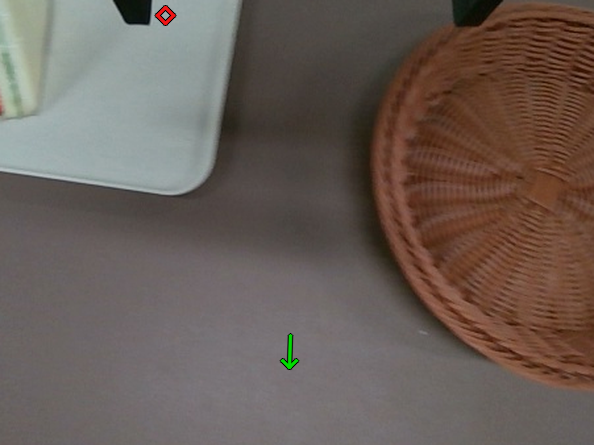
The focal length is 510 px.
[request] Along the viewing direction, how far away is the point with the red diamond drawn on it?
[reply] 43.5 cm
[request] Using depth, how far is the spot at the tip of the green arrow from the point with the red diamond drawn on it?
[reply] 31.6 cm
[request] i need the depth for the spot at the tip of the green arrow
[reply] 39.3 cm
